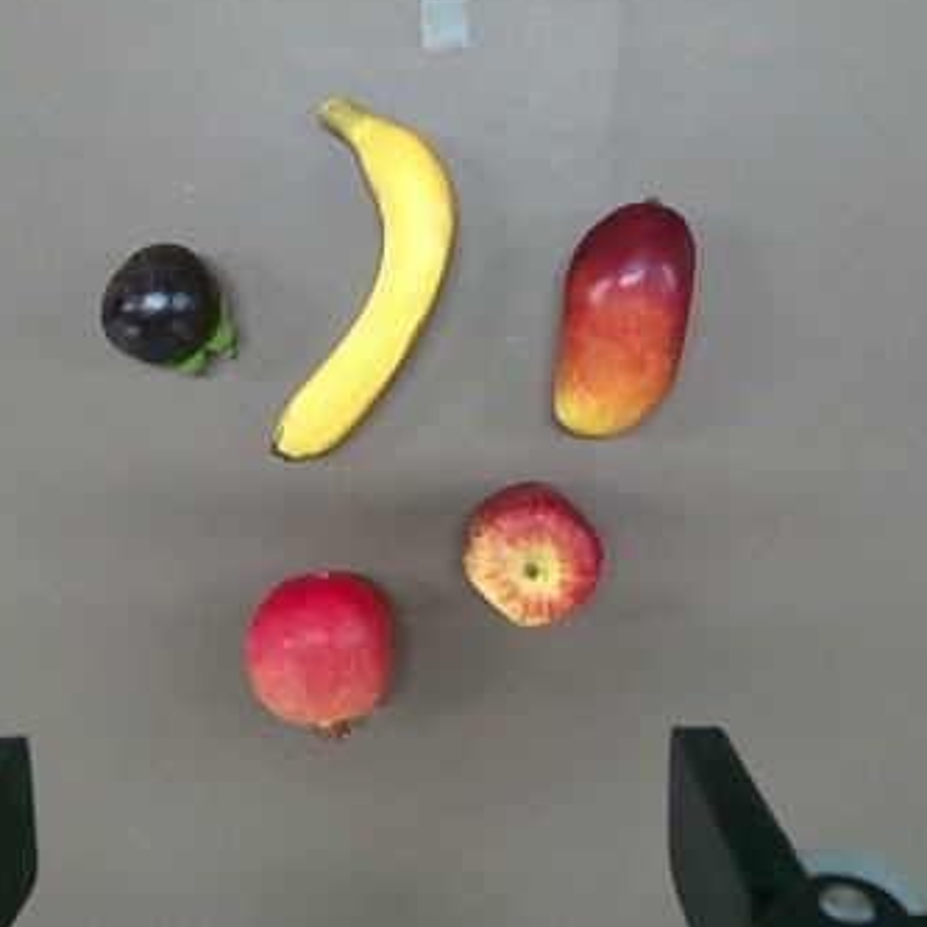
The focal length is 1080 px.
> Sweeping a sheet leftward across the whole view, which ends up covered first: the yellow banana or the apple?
the apple
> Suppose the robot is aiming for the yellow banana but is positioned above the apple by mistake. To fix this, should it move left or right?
left
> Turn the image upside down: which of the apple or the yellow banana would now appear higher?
the apple
